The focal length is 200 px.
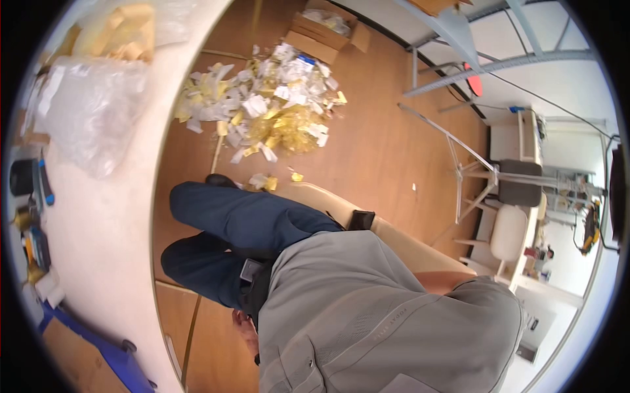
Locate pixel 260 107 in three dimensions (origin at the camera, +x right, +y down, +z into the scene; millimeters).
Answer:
(-249, -391, 808)

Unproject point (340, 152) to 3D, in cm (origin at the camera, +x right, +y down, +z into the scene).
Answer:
(13.8, -25.2, 114.7)

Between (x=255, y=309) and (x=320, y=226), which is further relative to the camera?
(x=320, y=226)

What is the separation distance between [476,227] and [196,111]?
2647mm

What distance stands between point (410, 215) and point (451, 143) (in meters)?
0.614

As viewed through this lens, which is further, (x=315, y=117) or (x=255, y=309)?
(x=315, y=117)

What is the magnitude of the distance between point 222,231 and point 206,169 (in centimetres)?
57.9

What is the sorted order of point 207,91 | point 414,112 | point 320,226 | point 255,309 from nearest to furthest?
1. point 255,309
2. point 320,226
3. point 207,91
4. point 414,112

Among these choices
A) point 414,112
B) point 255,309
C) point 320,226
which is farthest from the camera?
point 414,112

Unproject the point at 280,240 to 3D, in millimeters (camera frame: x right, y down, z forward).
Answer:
(-86, 105, 456)

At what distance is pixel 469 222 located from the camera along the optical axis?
1593 millimetres

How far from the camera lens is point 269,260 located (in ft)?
1.419

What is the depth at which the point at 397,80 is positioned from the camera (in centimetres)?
118.2

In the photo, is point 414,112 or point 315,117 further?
point 414,112

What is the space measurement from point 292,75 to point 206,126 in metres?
0.489

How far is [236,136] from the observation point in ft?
2.979

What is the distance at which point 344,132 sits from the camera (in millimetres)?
1127

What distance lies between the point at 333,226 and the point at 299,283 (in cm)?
19.3

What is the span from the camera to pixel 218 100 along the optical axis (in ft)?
2.757

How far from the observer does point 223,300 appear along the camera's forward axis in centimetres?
48.9

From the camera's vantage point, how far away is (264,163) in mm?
1002

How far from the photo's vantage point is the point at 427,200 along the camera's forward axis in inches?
55.63

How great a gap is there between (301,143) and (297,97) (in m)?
0.226
